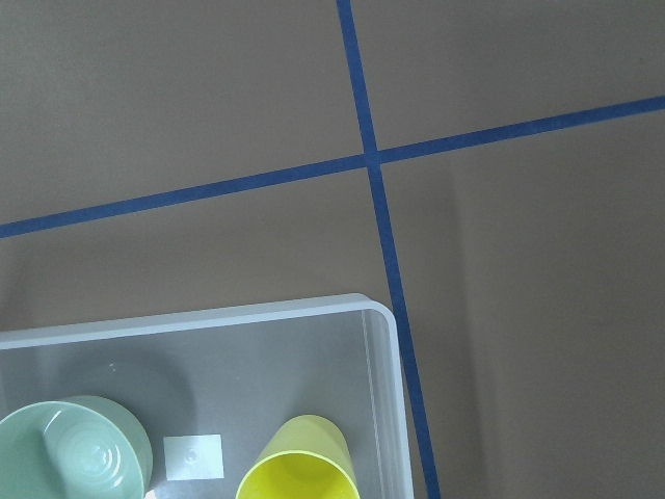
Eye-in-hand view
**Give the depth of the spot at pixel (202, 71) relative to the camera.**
35.6 cm

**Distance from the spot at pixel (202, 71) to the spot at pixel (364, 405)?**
27.7 cm

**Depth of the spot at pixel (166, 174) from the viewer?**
36.2 cm

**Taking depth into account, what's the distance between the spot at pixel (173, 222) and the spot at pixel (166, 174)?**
3.7 cm

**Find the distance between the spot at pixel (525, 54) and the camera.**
34.7 cm

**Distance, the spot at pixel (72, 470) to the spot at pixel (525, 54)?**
46.6 cm

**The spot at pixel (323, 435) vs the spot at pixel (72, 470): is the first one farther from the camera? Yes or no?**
No

